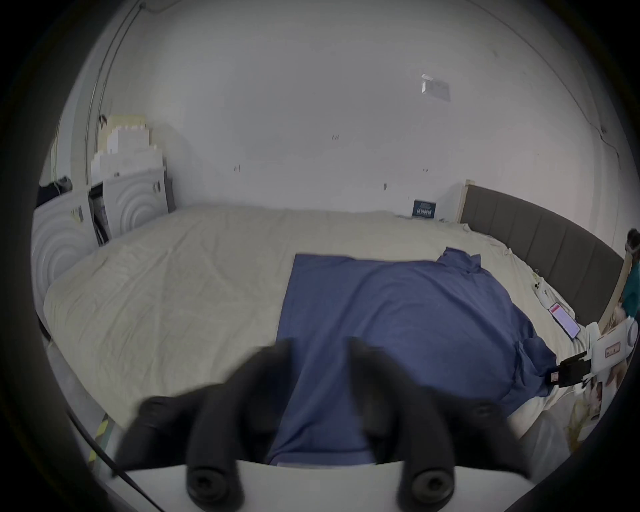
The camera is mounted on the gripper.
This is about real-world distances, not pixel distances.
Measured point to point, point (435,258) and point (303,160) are 93.1 cm apart.
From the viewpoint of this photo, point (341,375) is 23.4 cm away.
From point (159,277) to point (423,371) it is 62.9 cm.
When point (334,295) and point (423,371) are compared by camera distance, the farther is point (334,295).
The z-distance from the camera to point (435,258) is 57.0 cm.
